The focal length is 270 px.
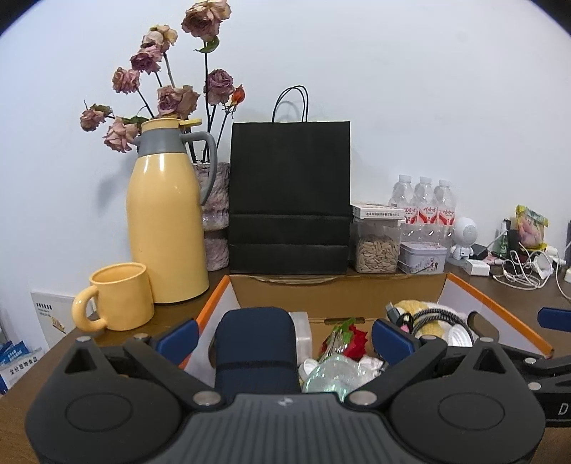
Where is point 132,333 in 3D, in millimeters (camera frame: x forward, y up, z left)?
(316, -106, 214)

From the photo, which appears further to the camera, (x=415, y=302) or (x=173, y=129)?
(x=173, y=129)

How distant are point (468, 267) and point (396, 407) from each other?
0.66 m

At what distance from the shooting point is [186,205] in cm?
40.1

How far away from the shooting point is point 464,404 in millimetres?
48

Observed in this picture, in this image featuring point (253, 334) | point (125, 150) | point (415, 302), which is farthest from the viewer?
point (125, 150)

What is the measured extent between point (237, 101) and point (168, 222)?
0.748 ft

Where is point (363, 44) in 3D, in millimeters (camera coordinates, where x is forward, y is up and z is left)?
(515, 569, -205)

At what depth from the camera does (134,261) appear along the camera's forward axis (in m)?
0.40

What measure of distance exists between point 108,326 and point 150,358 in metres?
0.33

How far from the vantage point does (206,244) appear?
55.7 centimetres

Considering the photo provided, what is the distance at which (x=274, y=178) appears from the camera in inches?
20.69

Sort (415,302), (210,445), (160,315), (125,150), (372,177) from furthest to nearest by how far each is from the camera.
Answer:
(372,177), (125,150), (160,315), (415,302), (210,445)

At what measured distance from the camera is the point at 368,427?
0.156ft

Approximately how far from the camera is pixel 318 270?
559 millimetres

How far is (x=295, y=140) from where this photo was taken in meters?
0.51

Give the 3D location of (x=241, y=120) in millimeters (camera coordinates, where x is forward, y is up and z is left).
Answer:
(584, 337, 110)

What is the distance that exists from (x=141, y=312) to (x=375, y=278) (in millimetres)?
334

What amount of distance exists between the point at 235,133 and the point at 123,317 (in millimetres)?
411

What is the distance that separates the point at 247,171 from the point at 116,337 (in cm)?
39.6

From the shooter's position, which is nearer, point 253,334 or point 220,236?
point 253,334

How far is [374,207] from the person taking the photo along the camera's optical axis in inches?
19.36
